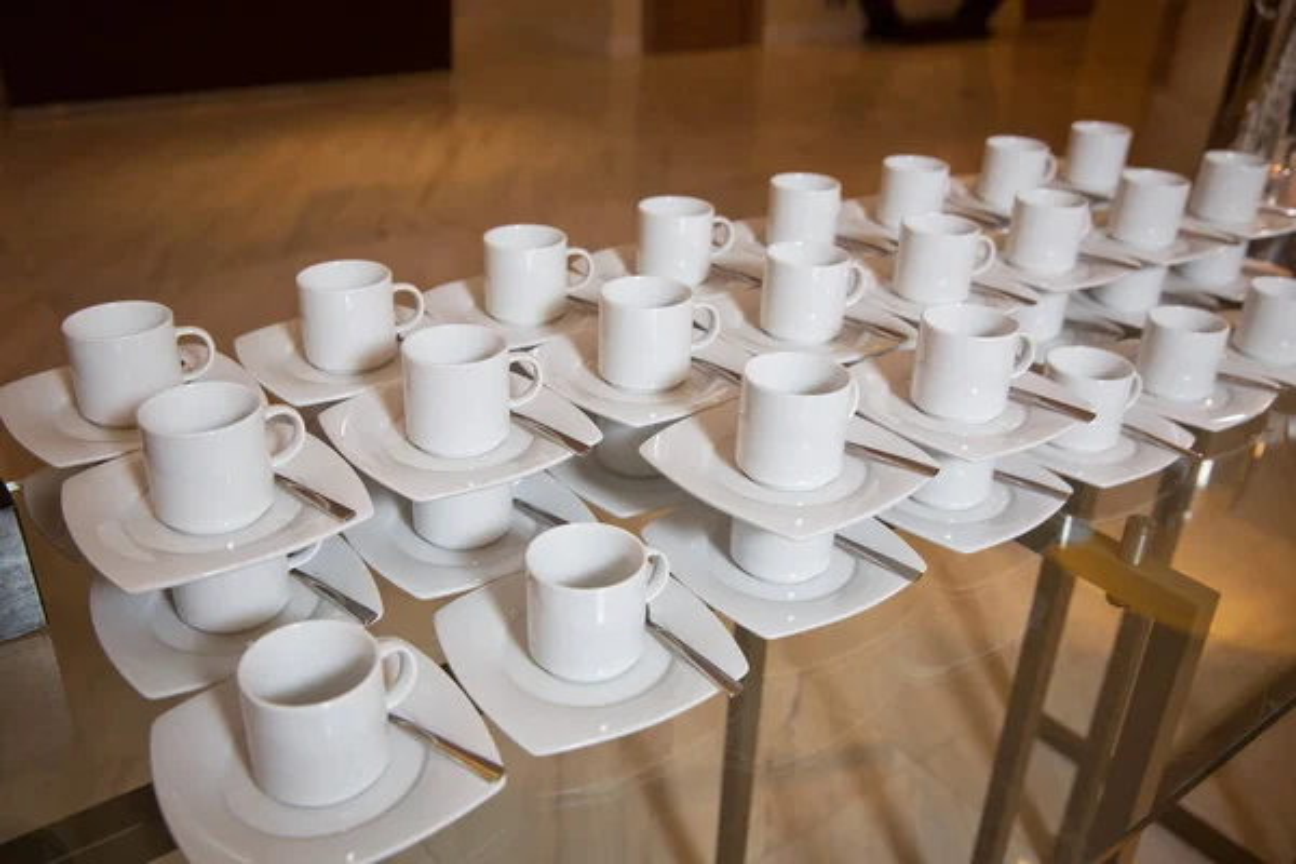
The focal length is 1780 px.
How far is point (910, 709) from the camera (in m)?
0.95
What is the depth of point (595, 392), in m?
1.03
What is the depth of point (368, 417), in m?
0.97
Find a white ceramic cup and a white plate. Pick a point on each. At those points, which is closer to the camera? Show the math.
White ceramic cup: at (320, 709), depth ≈ 75.9 cm
White plate: at (189, 556), depth ≈ 84.7 cm
Comparison: 75.9 < 84.7
Answer: white ceramic cup
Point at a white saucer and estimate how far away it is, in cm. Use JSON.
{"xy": [564, 703], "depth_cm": 84.6}
